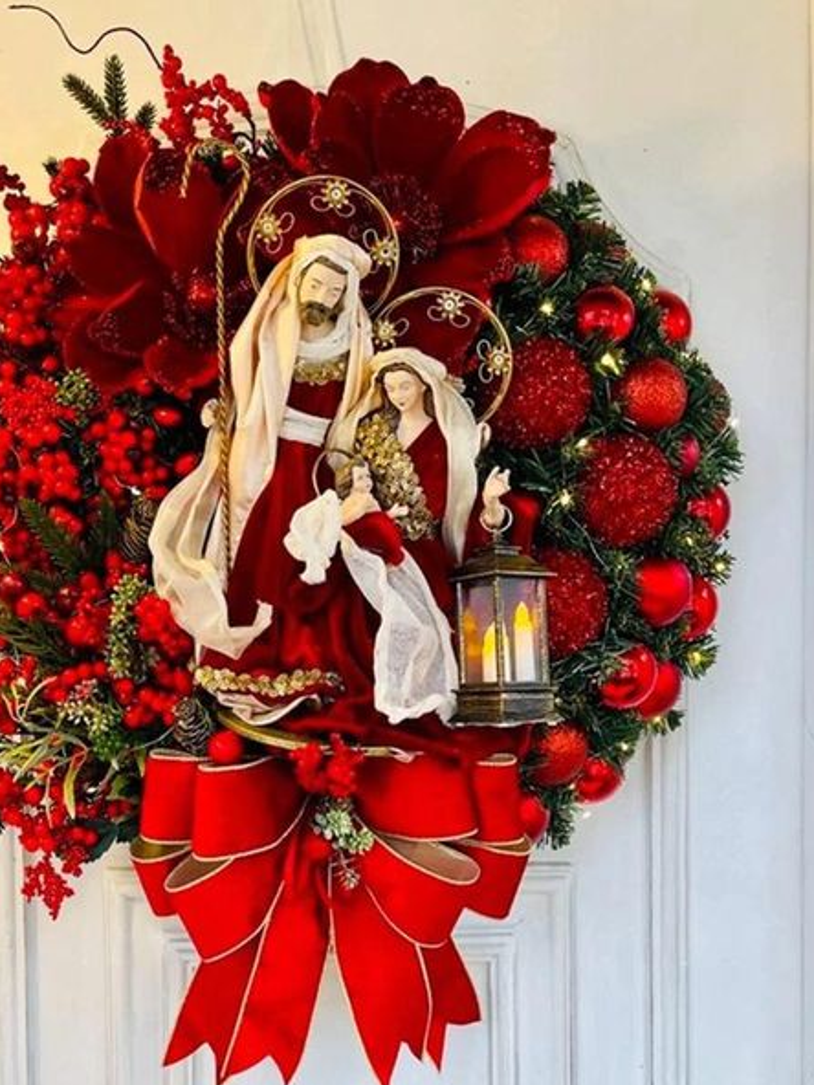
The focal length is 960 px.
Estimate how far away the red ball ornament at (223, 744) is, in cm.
84.3
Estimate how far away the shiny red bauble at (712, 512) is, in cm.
100.5
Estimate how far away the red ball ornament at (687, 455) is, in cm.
97.2
